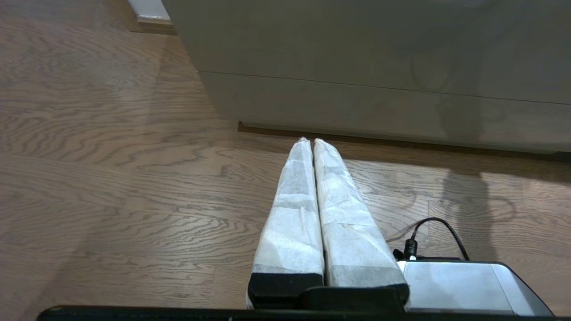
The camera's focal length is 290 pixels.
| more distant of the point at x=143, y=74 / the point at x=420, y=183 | point at x=143, y=74 |
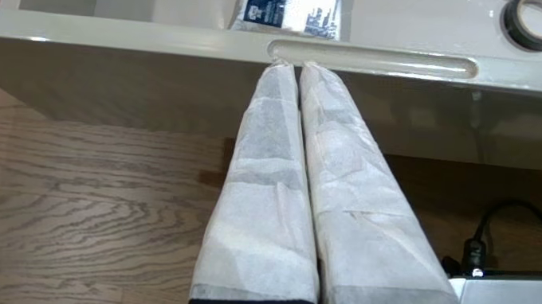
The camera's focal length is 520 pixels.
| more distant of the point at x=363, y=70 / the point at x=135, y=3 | point at x=135, y=3 |
